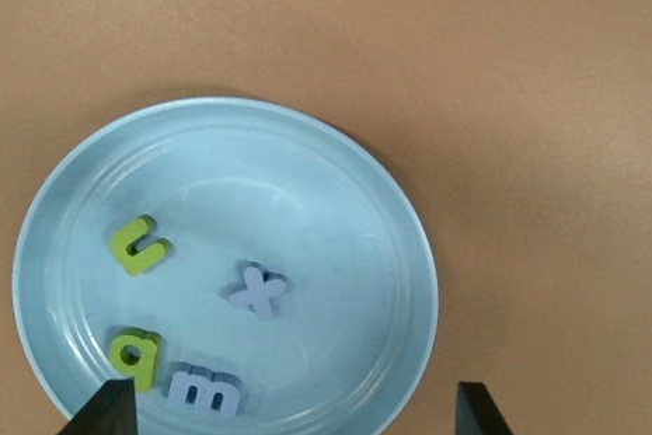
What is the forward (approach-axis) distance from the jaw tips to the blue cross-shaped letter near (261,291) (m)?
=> 0.11
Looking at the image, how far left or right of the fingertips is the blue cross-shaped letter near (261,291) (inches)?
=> 1 to the left
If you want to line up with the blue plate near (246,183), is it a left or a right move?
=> left
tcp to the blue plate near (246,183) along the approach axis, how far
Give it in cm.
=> 11
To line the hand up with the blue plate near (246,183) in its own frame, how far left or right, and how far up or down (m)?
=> 0.03 to the left, 0.06 up
